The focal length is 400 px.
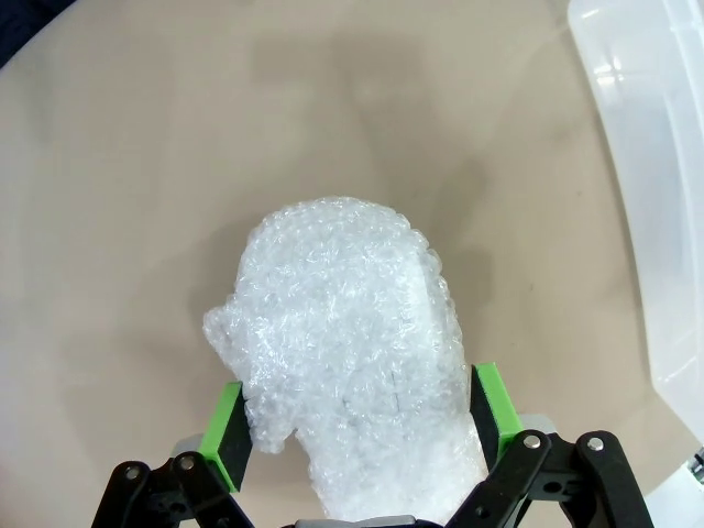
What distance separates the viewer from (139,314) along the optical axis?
7.18 inches

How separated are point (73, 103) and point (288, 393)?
17.0 cm

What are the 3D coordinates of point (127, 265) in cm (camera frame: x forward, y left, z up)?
(17.5, 11.3, 0.2)

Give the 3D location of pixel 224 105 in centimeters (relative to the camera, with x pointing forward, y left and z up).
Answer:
(16.1, 5.9, 7.4)

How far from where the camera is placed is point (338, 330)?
125 millimetres

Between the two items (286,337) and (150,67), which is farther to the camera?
(150,67)

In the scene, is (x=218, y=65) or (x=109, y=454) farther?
(x=109, y=454)

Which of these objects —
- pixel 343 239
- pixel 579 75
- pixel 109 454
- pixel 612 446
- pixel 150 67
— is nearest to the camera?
pixel 612 446

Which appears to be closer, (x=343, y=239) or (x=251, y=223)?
(x=343, y=239)

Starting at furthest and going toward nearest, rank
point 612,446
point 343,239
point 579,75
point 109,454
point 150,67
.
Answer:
1. point 109,454
2. point 579,75
3. point 150,67
4. point 343,239
5. point 612,446

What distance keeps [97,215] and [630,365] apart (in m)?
0.35

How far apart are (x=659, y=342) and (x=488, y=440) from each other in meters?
0.22

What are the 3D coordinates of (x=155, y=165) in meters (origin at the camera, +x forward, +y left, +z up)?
(0.164, 0.092, 0.048)

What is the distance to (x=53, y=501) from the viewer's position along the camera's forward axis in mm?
212

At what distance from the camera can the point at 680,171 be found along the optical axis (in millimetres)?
195

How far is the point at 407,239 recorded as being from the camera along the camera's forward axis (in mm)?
125

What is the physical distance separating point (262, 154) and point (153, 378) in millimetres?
132

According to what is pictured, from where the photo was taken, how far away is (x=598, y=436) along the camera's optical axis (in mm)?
87

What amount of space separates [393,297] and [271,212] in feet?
0.27

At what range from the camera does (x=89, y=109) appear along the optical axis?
151 mm

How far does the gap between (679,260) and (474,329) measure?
0.541ft

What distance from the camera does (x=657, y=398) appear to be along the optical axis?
0.836 ft

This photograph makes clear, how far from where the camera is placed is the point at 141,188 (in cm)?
16.6
